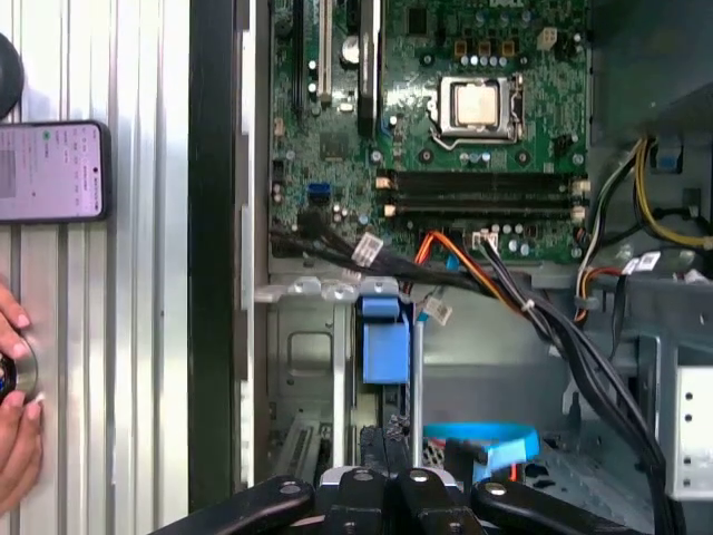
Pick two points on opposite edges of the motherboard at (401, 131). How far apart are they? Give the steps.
Real size ≈ 24.4 cm
Opposite edges: (272, 131), (586, 131)
Size in pixels = 586 − 272 = 314 px
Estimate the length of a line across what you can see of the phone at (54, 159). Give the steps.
Real size ≈ 7.8 cm
Opposite edges: (54, 123), (56, 222)
Size in pixels = √((56 − 54)² + (222 − 123)²) = 99 px
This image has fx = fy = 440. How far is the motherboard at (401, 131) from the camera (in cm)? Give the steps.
Depth = focal length × real size ÷ size in pixels = 440 × 24.4 ÷ 314 = 34.2 cm
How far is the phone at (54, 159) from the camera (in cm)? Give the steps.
Depth = focal length × real size ÷ size in pixels = 440 × 7.8 ÷ 99 = 34.7 cm
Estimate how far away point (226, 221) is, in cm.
18.5
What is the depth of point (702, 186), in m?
0.351
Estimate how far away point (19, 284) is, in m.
0.359
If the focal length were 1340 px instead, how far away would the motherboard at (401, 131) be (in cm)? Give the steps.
Depth = focal length × real size ÷ size in pixels = 1340 × 24.4 ÷ 314 = 104.1 cm
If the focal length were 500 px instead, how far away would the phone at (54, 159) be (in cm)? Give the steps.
Depth = focal length × real size ÷ size in pixels = 500 × 7.8 ÷ 99 = 39.4 cm
